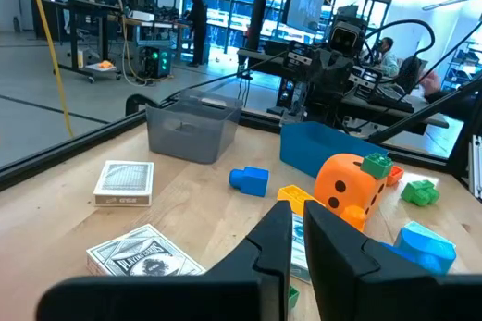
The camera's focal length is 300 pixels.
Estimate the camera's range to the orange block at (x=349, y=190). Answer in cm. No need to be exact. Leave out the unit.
41
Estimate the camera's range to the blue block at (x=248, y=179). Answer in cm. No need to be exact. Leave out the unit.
45
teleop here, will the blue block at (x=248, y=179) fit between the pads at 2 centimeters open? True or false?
False
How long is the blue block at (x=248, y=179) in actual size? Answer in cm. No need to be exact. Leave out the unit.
6
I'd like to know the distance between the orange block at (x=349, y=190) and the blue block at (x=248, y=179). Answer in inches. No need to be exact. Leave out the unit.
6
